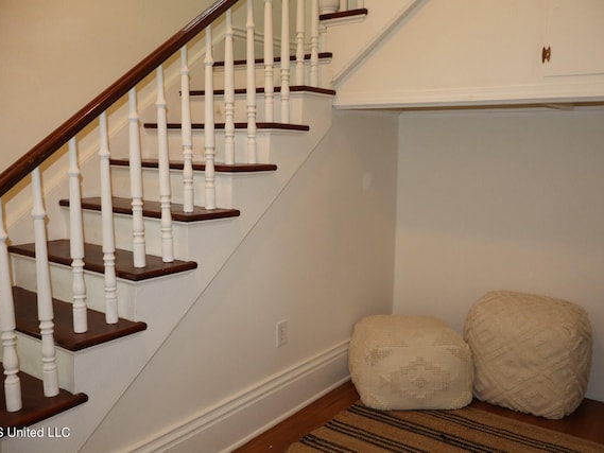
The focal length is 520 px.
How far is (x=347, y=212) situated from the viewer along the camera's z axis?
118 inches

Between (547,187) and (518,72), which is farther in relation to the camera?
(547,187)

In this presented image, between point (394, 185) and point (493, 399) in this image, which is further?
point (394, 185)

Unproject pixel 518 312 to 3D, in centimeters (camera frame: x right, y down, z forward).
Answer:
(112, 44, 269)

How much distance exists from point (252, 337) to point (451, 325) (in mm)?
1482

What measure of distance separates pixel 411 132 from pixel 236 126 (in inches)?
55.4

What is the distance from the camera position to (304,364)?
2817mm

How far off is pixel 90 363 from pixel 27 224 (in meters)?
1.02

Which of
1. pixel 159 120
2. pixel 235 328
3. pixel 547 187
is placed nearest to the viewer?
pixel 159 120

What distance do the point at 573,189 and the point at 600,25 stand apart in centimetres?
110

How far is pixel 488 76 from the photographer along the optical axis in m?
2.24

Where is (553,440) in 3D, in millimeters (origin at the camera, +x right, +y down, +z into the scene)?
(1189, 1013, 2449)

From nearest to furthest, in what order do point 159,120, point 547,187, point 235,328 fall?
point 159,120 → point 235,328 → point 547,187

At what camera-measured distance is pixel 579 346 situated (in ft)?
8.42

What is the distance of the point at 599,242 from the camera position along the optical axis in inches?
110

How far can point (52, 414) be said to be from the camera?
5.51 feet

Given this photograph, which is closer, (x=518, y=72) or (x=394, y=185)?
(x=518, y=72)

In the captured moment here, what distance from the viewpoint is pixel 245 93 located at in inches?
109

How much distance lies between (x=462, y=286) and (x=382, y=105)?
1359mm

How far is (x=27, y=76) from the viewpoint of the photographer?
2.42 m

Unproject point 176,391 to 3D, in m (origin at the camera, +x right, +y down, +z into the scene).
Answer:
(-0.51, 0.68, 2.16)

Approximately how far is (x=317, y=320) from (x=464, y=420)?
2.96 ft

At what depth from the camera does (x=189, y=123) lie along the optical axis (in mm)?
2055
